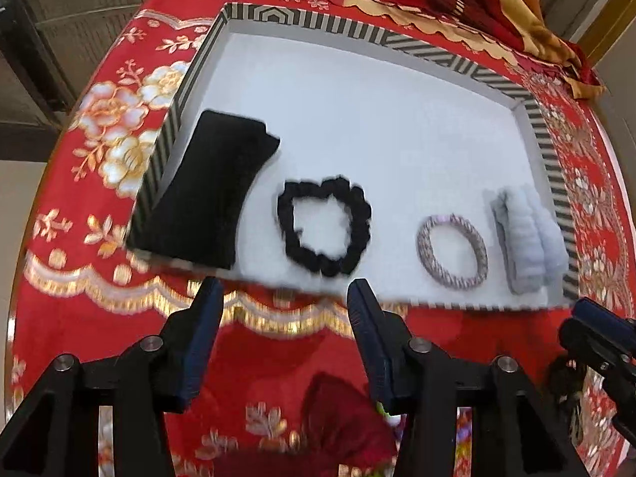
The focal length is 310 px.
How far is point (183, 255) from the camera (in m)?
0.145
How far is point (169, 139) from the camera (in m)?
0.181
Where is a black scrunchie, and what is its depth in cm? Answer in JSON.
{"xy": [350, 196], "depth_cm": 19.3}
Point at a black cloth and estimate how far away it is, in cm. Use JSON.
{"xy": [191, 223], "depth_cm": 15.0}
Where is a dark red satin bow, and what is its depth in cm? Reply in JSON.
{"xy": [250, 474], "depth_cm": 12.6}
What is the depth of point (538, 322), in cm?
18.5
